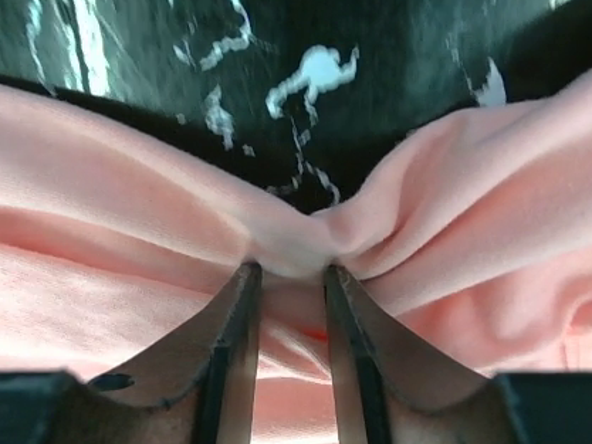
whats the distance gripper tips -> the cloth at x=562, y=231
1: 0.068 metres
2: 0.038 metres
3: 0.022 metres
1
